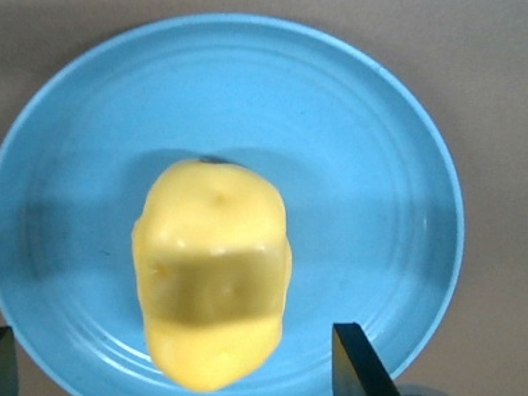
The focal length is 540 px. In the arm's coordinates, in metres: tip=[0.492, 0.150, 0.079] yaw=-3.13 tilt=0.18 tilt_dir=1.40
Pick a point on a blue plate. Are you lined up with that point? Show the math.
Blue plate: pixel (267, 95)
Spot straight below the gripper: (182, 284)
Offset right in the image ~ 0.034 m
Offset up in the image ~ 0.059 m
Image right, in the arm's axes = (cos(yaw), sin(yaw)) = (cos(-3.13), sin(-3.13)) = (-1.000, -0.012)
Image up, in the arm's axes = (-sin(yaw), cos(yaw)) = (0.012, -1.000)
Move = offset right * image right + offset up * image up = 0.034 * (-1.000, -0.012) + 0.059 * (0.012, -1.000) = (-0.033, -0.059) m
Goal = tip + move = (0.492, 0.150) + (-0.033, -0.059) = (0.459, 0.091) m
Length of the move = sqrt((-0.033)**2 + (-0.059)**2) = 0.068 m
Lined up (within 0.02 m)? 0.068 >= 0.02, so no
